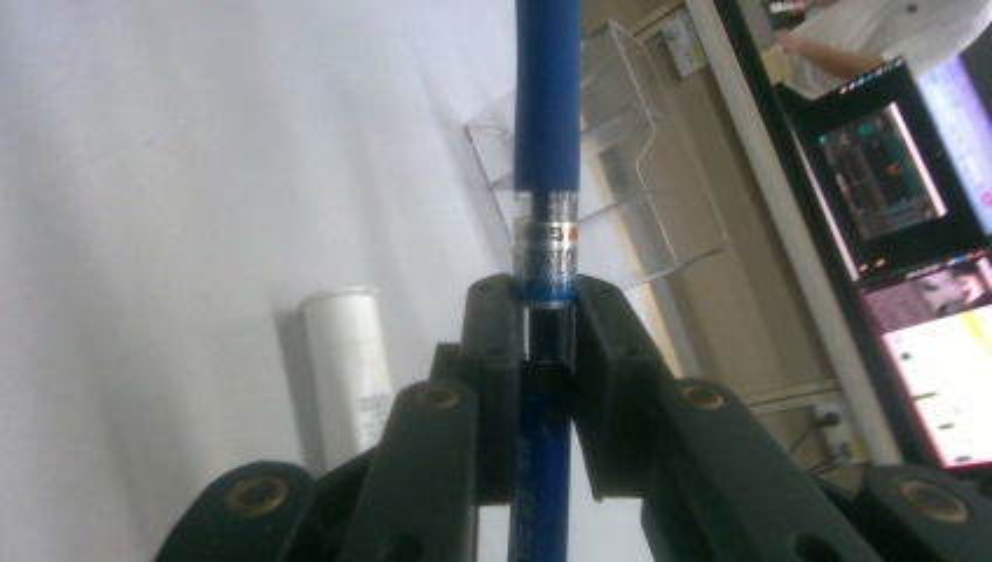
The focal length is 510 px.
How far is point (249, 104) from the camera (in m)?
0.190
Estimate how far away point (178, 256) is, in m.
0.151
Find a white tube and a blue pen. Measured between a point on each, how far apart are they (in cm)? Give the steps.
White tube: at (342, 310), depth ≈ 16.2 cm
Blue pen: at (553, 333), depth ≈ 9.1 cm
Difference across the image ≈ 5.9 cm
Depth difference = 16.2 - 9.1 = 7.1 cm
Total distance = √(difference across the image² + depth difference²) = √(5.9² + 7.1²) = 9.2 cm
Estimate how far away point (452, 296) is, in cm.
24.4
